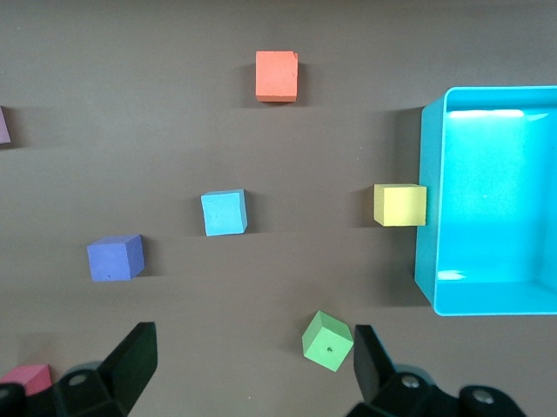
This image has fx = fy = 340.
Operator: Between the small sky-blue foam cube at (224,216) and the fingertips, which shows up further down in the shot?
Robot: In the shot, the fingertips appear further down.
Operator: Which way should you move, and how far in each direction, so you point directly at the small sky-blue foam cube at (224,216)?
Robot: Move 2.8 in to the left and 0.4 in up to align with the small sky-blue foam cube at (224,216).
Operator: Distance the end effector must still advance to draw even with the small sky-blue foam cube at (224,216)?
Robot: The small sky-blue foam cube at (224,216): 13.8 in.
